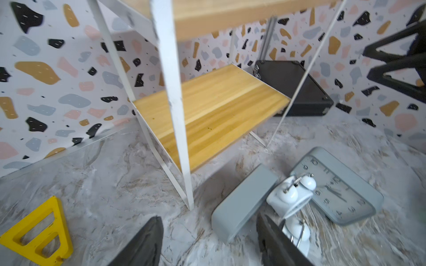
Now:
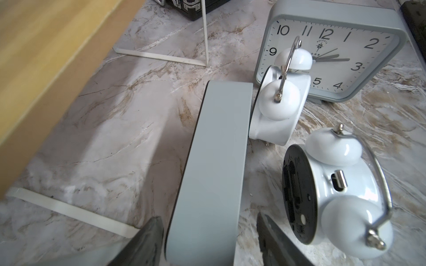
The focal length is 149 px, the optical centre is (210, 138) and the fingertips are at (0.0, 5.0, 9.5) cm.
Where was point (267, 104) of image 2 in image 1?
[280, 190]
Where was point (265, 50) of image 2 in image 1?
[301, 163]
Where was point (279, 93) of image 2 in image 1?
[286, 189]
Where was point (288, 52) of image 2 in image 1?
[304, 175]
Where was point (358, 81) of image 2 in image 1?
[351, 218]
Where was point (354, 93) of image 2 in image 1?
[347, 224]
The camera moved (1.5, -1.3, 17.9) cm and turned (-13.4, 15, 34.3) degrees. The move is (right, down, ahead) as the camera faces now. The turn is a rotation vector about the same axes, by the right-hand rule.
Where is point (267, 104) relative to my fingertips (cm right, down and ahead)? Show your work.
Same point in image 1: (280, 190)
Lens distortion: small, but non-square pixels can throw off triangulation
Depth by eye ≈ 13.9 cm
Right of the camera ≈ 5.3 cm
Down from the camera ≈ -3.0 cm
From the fingertips = (right, down, depth) - fingertips = (5.3, -3.0, 13.9) - (0.0, 5.0, 9.5) = (5.3, -8.0, 4.4) cm
Would the fingertips close on that exact spot? no
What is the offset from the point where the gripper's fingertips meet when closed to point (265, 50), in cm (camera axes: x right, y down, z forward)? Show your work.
Same point in image 1: (301, 163)
Lens distortion: small, but non-square pixels can throw off triangulation
Depth by eye ≈ 21.1 cm
Right of the camera ≈ 7.8 cm
Down from the camera ≈ -11.7 cm
From the fingertips = (right, down, depth) - fingertips = (7.8, -11.7, 21.1) - (0.0, 5.0, 9.5) = (7.8, -16.7, 11.6) cm
Would the fingertips close on that exact spot? no
